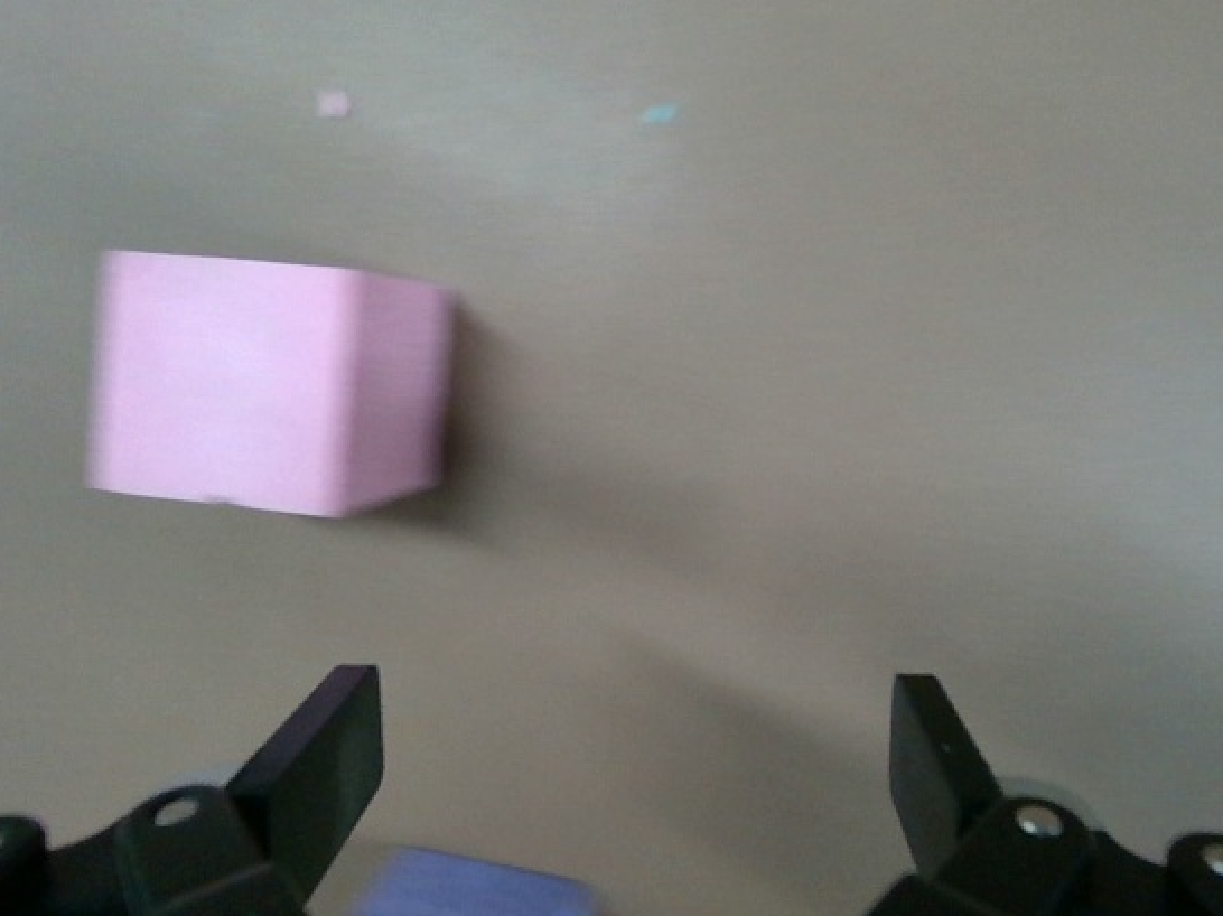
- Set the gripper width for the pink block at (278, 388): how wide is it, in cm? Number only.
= 5.8
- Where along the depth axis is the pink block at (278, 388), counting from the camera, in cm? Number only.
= 20.3
